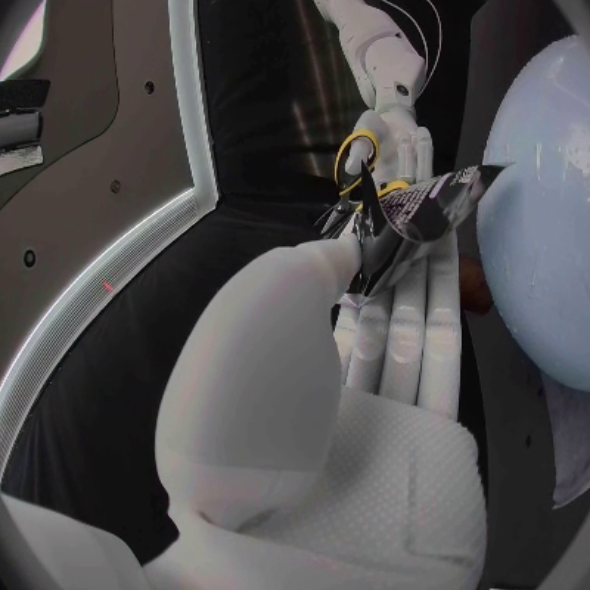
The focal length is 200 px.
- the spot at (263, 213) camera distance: 135.7cm
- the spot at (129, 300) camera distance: 93.5cm
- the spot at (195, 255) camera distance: 113.4cm
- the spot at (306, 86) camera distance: 93.0cm
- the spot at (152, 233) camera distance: 112.3cm
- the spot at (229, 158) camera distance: 131.9cm
